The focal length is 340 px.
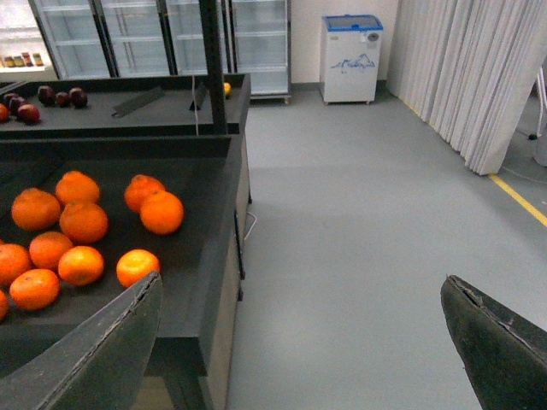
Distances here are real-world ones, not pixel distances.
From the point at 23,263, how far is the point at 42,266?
0.119 feet

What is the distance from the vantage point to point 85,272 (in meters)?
0.641

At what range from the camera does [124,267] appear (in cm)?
62.9

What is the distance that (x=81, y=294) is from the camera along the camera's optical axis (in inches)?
25.27

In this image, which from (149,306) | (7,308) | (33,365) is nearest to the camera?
(33,365)

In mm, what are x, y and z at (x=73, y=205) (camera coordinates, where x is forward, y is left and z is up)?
(760, 452, 8)

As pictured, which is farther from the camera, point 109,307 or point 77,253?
point 77,253

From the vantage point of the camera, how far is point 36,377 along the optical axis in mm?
62

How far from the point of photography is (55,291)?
2.061ft

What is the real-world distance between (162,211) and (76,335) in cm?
71.4

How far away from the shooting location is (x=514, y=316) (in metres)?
0.079

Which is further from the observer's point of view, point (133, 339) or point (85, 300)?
point (85, 300)

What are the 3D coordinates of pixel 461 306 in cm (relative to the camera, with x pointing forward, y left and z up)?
(9.0, -5.0, -2.6)

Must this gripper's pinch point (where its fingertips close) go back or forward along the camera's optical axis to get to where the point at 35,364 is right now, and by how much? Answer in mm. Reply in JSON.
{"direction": "back", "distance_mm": 35}

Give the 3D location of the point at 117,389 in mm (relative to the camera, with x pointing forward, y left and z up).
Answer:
(78, 36, -41)

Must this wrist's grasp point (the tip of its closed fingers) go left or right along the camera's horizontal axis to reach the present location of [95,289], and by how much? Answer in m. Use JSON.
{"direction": "left", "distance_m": 0.354}

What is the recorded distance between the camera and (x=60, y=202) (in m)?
0.854

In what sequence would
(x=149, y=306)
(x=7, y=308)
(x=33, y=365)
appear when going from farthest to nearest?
(x=7, y=308), (x=149, y=306), (x=33, y=365)

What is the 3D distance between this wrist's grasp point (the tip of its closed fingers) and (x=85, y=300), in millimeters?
656

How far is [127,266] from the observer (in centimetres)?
62.9

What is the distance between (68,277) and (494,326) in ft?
2.351

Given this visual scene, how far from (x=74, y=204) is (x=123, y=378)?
801mm

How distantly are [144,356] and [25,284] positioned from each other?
0.668 metres

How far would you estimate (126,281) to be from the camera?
0.627 meters

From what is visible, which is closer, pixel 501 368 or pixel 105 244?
pixel 501 368

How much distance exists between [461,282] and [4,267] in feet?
2.644

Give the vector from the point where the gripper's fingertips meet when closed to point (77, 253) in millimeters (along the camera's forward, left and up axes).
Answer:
(552, 387, -63)
